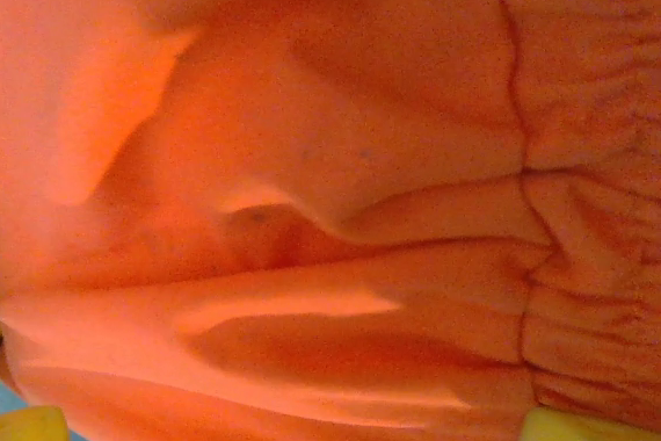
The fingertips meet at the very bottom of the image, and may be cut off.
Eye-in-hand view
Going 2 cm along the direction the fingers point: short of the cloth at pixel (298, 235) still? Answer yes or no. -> yes
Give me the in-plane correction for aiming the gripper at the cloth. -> right: 0.1 cm; up: 2.3 cm
